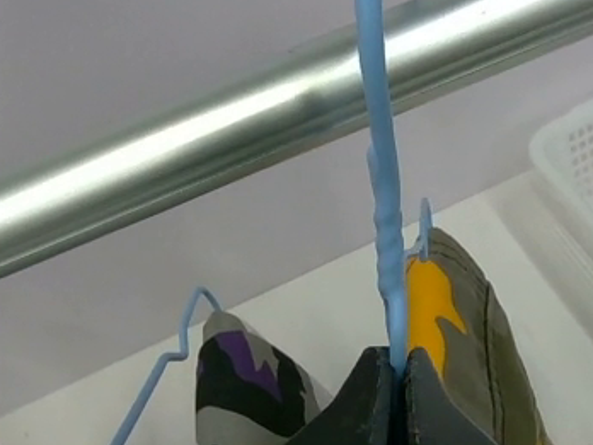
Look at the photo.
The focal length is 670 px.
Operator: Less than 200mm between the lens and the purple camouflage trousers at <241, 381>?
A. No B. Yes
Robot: A
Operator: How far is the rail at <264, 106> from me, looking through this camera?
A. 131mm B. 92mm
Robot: A
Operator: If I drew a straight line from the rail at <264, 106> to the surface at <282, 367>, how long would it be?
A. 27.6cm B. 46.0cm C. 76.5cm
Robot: A
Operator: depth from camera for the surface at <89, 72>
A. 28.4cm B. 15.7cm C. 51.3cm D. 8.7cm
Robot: C
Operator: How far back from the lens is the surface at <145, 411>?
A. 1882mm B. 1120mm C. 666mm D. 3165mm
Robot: C
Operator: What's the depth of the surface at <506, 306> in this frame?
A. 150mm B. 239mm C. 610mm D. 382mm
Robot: C
